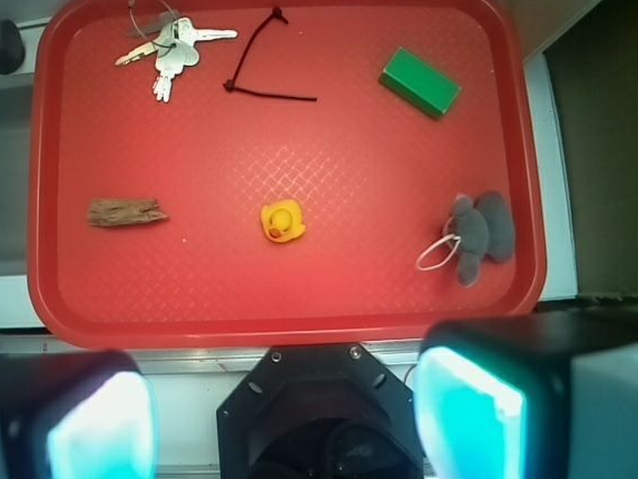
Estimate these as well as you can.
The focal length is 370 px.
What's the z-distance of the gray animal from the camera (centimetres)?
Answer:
30.4 cm.
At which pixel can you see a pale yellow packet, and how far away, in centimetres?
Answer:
Not in frame.
